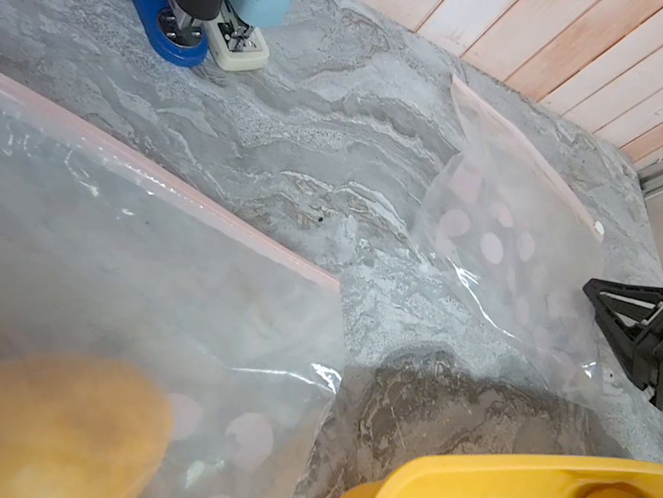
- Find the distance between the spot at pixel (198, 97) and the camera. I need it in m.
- about 0.326 m
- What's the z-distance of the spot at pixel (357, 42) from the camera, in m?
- about 0.428 m
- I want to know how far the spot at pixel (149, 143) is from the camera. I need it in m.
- about 0.300 m
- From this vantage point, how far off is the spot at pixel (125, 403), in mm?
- about 189 mm
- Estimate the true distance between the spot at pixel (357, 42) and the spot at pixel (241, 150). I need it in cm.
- about 16.5 cm
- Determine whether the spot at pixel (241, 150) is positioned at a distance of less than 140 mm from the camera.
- no
